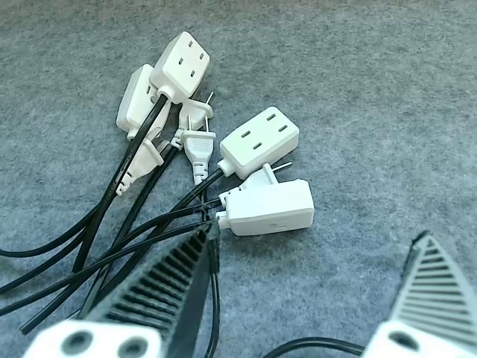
Not the length, the width: how wide is the white adapter block at column 282, row 206 (centimeters)? 3.0
What is the real-world size of the white adapter block at column 282, row 206 at its longest (centimeters)? 6.0
